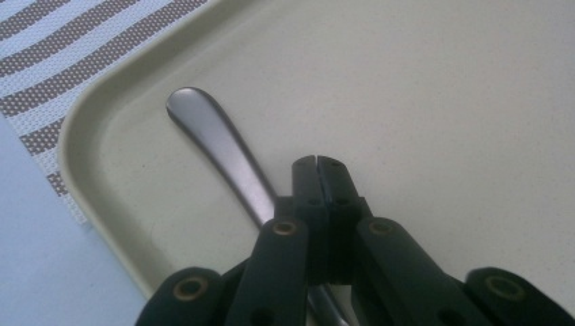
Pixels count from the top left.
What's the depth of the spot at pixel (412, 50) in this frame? about 13.6 centimeters
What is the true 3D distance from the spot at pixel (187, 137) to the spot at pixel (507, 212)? about 13.2 centimeters
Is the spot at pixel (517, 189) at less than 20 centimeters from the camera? yes
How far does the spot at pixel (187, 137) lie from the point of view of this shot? about 12.2 centimeters
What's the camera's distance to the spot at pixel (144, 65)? about 12.5 centimeters
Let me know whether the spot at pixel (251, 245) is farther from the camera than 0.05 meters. yes
